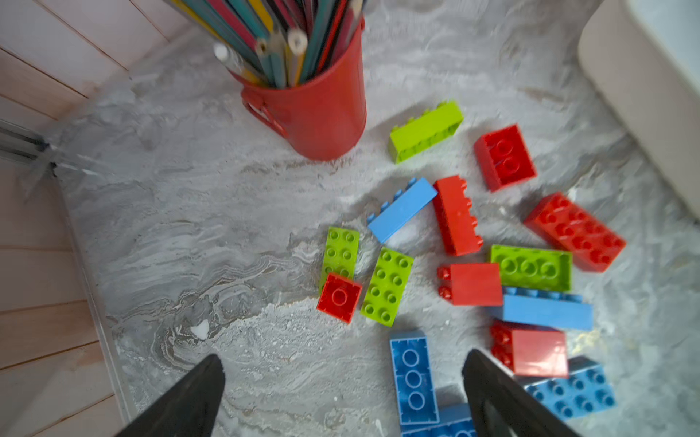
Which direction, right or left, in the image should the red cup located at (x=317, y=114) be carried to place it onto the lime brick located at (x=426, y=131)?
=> Right
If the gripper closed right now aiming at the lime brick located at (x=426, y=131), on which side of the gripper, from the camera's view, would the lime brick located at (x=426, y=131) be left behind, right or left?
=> Right
